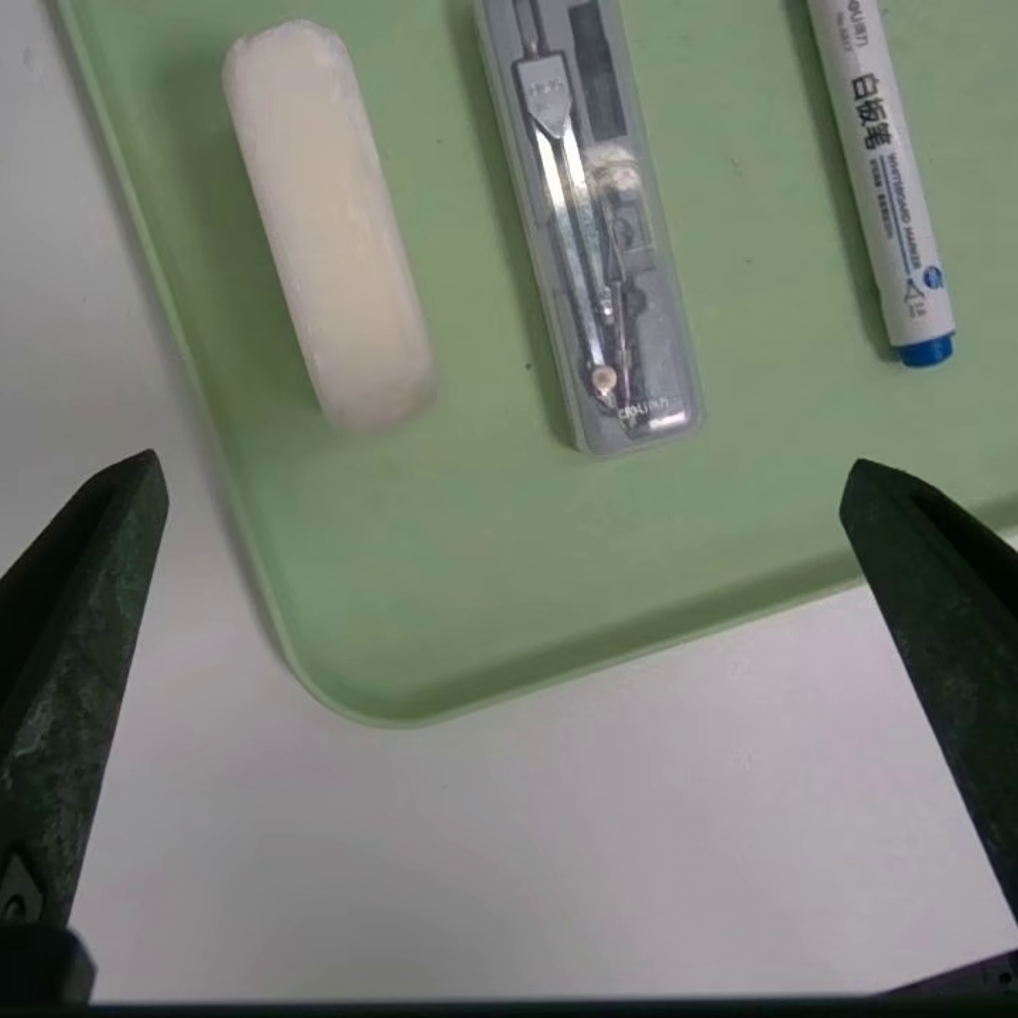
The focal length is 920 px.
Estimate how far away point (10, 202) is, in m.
0.24
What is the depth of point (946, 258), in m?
0.26
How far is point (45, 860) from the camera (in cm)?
8.1
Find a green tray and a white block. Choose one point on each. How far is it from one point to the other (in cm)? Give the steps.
Green tray: at (484, 563), depth ≈ 26.0 cm
White block: at (289, 72), depth ≈ 18.1 cm
Difference across the image ≈ 11.1 cm
Depth difference = 26.0 - 18.1 = 7.9 cm
Total distance = √(difference across the image² + depth difference²) = √(11.1² + 7.9²) = 13.6 cm
